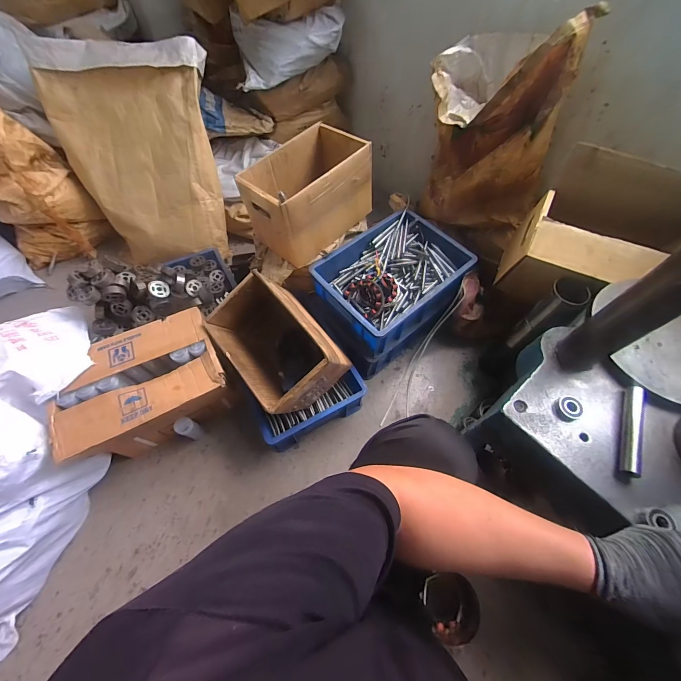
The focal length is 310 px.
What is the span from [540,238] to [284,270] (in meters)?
0.642

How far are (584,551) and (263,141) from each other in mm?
1539

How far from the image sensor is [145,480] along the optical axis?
35.02 inches

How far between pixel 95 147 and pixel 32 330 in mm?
704

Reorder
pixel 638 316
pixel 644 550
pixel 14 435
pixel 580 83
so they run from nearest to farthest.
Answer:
pixel 644 550
pixel 638 316
pixel 14 435
pixel 580 83

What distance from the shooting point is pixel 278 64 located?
1064 mm

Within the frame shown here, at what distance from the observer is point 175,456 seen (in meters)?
0.927

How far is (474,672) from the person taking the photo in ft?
2.308

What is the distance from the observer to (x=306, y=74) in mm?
1152

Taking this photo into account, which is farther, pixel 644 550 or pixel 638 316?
pixel 638 316

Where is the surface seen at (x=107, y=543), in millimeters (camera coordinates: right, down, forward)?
(-601, 526, 813)

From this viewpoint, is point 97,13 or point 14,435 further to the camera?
point 97,13

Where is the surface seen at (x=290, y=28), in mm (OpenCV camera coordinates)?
(-164, -1027, 1035)

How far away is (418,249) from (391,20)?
2.566 ft

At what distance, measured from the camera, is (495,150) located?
0.866 metres

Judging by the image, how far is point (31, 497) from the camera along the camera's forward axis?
0.700 metres

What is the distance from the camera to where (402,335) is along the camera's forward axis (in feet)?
3.058

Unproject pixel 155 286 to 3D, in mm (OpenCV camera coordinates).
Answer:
(-525, -152, 892)

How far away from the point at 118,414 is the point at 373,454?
0.584 metres

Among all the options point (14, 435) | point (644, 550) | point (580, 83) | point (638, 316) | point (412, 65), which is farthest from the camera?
point (412, 65)

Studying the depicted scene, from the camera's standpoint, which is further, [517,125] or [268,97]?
[268,97]

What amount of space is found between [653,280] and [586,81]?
0.715 metres

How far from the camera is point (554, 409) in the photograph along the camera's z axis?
533mm
